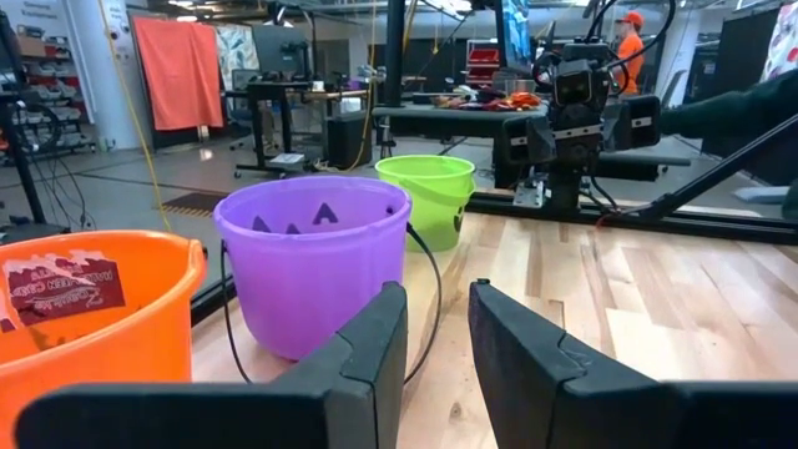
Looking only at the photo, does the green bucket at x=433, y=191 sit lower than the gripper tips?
no
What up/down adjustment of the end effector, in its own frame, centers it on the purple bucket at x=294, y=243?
down by 51 mm
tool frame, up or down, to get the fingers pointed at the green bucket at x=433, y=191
down
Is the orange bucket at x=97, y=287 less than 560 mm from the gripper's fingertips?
yes
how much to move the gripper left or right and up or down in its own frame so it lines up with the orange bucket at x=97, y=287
left by 206 mm, then down by 68 mm
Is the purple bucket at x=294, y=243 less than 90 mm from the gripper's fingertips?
no
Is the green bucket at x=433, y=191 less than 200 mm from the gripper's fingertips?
no
